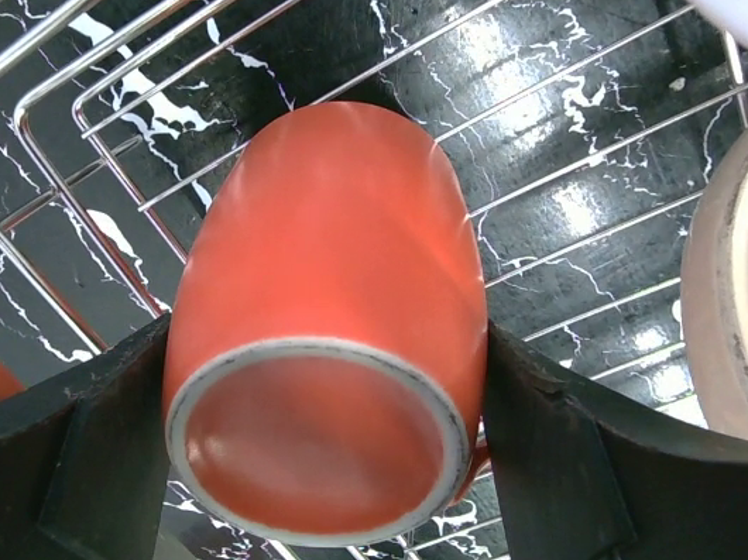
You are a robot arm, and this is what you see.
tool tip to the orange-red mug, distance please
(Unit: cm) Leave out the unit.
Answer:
5.7
